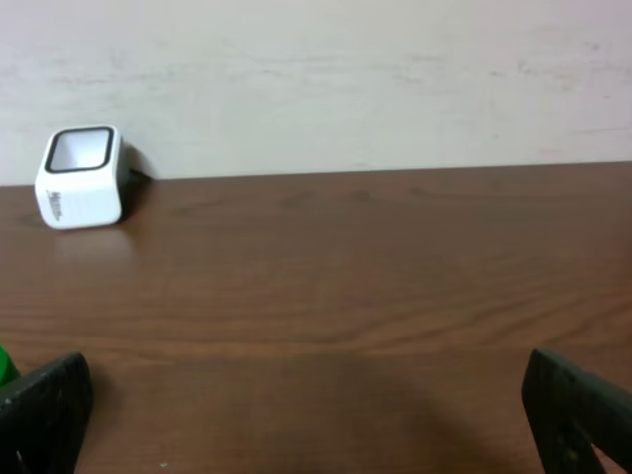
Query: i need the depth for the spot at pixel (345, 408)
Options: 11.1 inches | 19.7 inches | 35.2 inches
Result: 11.1 inches
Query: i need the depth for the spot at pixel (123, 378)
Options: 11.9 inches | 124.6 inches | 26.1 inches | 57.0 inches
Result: 11.9 inches
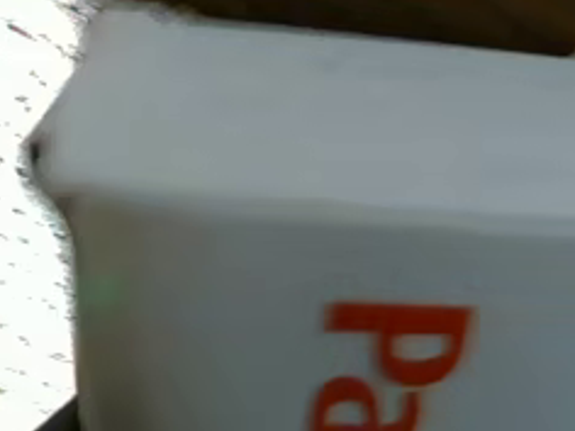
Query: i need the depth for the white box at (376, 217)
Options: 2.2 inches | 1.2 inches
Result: 2.2 inches
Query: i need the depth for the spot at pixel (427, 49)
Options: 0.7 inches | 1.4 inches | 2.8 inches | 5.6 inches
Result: 2.8 inches
